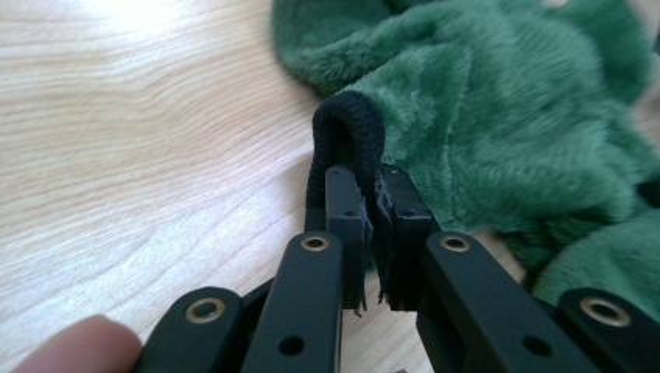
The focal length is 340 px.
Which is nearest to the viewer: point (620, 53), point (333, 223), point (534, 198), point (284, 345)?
point (284, 345)

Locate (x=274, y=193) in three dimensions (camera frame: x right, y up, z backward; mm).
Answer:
(-19, -2, -114)

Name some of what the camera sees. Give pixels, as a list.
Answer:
- black cuff [347, 129]

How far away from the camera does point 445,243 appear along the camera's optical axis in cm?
6.9

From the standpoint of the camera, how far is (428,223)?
7.4 cm

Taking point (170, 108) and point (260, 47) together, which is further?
point (260, 47)

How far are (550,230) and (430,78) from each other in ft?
0.221

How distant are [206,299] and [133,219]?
0.169 ft

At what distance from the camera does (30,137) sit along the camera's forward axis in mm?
97

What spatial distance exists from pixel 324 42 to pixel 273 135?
4.7 cm

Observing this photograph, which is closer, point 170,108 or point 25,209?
point 25,209

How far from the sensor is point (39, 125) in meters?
0.099

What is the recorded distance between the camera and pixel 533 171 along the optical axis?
111 mm

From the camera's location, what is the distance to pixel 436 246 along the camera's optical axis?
6.8cm

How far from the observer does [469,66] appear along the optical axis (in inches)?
4.75

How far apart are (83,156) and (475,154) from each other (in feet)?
0.417

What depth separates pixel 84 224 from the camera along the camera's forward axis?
9.3cm

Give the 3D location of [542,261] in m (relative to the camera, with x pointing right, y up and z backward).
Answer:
(0.075, -0.027, -0.118)
